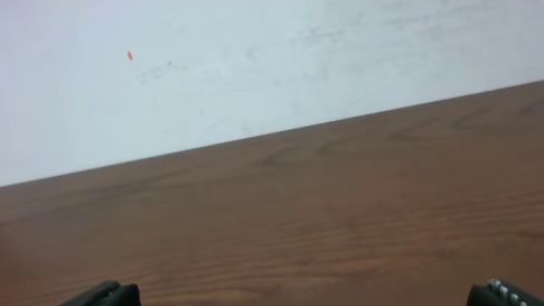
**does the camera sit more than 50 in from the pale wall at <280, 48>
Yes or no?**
No

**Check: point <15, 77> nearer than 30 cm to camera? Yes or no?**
No

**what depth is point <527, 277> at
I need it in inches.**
Approx. 10.6 in

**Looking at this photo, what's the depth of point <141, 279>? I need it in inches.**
Approx. 14.7 in

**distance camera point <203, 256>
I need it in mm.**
Approx. 385 mm

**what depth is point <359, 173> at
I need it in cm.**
Approx. 45.9 cm

